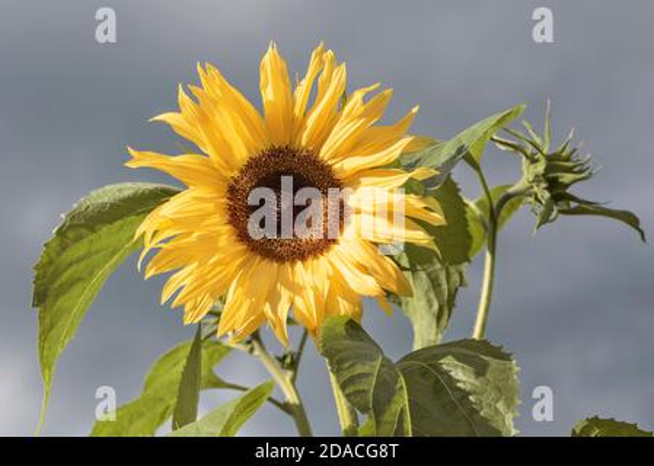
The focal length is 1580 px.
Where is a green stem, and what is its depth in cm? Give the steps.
Pixel: (487, 262)
Edges: (479, 168), (481, 338)
Apparent size = √((481 − 479)² + (338 − 168)²) = 170 px
Real size ≈ 9.2 cm
Depth = focal length × real size / apparent size = 1580 × 9.2 / 170 = 85.5 cm
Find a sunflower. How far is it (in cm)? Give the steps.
Pixel: (264, 160)
Edges: (162, 300), (415, 108)
Apparent size = √((415 − 162)² + (300 − 108)²) = 318 px
Real size ≈ 15.2 cm
Depth = focal length × real size / apparent size = 1580 × 15.2 / 318 = 75.5 cm
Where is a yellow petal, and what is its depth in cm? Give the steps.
Pixel: (277, 96)
Edges: (271, 44), (281, 144)
Apparent size = √((281 − 271)² + (144 − 44)²) = 100 px
Real size ≈ 4.8 cm
Depth = focal length × real size / apparent size = 1580 × 4.8 / 100 = 75.8 cm
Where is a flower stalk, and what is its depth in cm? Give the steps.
Pixel: (284, 386)
Edges: (254, 334), (310, 436)
Apparent size = √((310 − 254)² + (436 − 334)²) = 116 px
Real size ≈ 6.3 cm
Depth = focal length × real size / apparent size = 1580 × 6.3 / 116 = 85.8 cm
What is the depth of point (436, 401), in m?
0.709
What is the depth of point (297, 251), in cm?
77.9
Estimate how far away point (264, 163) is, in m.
0.785
